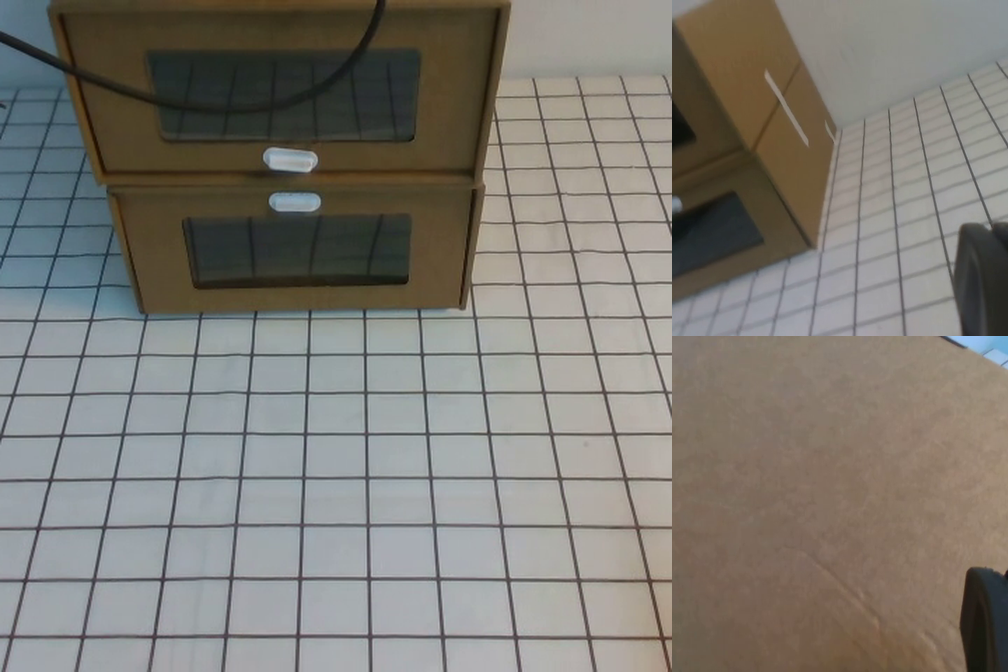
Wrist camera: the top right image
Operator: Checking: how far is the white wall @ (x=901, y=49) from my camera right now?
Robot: 72.2 centimetres
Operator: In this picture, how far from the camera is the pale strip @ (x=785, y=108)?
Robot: 57.6 centimetres
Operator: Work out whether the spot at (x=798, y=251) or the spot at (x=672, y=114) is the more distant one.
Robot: The spot at (x=798, y=251)
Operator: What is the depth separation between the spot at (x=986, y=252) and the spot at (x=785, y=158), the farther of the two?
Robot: 42.0 centimetres
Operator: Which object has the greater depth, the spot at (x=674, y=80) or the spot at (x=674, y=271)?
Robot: The spot at (x=674, y=271)
